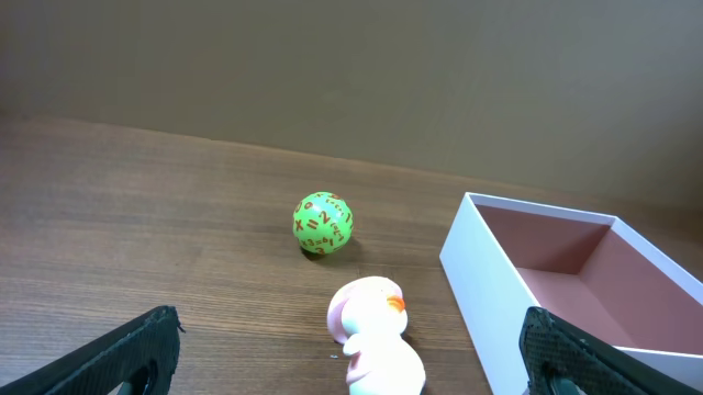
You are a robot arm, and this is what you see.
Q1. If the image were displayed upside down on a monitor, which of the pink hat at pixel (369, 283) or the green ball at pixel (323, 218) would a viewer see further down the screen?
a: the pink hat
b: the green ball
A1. b: the green ball

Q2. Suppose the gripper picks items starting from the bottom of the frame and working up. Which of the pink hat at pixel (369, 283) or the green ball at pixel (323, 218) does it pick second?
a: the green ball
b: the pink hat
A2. a: the green ball

